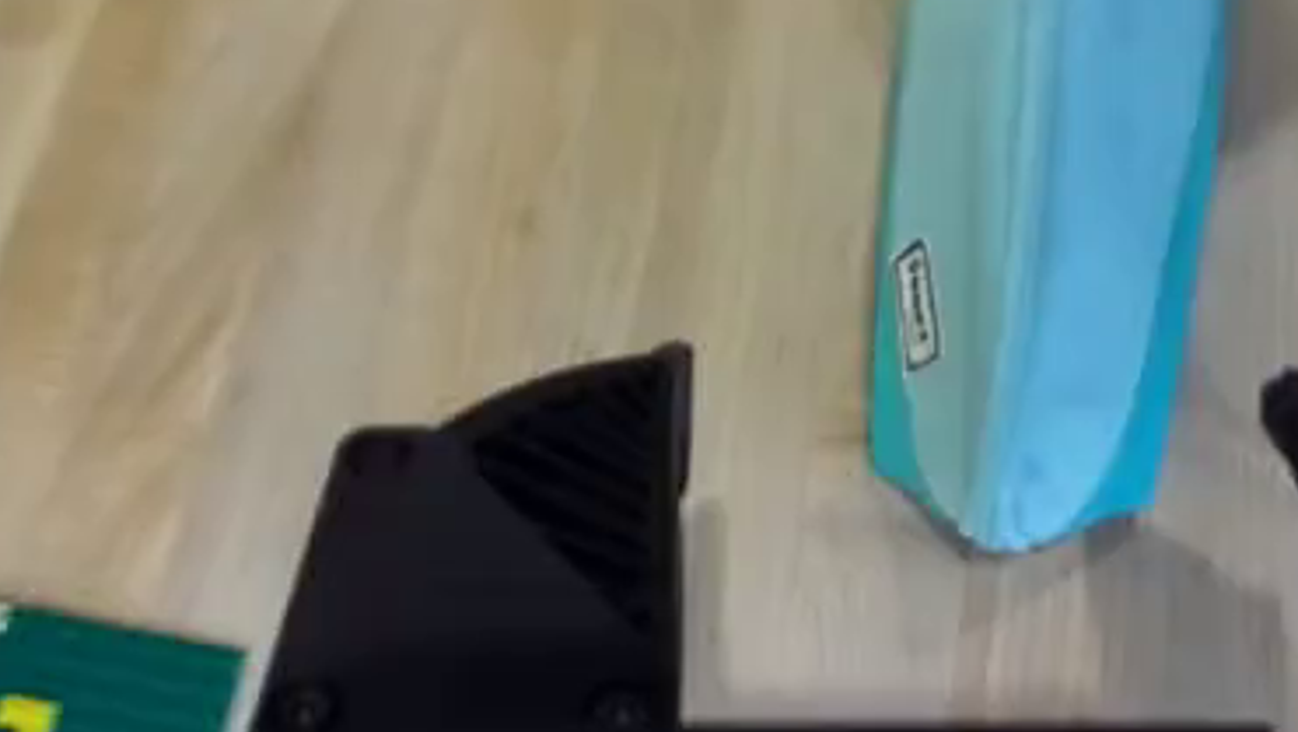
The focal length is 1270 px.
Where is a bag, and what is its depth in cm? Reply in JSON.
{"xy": [1058, 131], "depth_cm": 30.0}
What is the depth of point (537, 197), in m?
0.408
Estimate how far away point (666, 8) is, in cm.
42.4
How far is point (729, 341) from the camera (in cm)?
38.4
